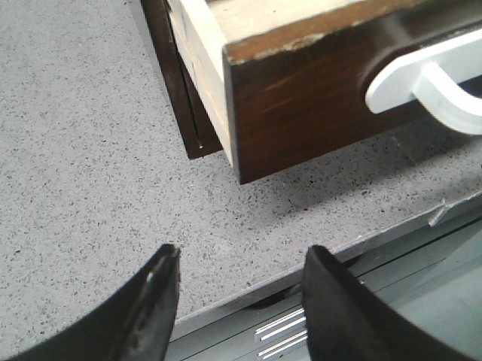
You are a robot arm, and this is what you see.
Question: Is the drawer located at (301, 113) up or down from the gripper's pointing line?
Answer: up

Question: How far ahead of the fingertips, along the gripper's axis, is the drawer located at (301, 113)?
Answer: 4.1 centimetres

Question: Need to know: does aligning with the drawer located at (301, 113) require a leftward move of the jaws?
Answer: nope

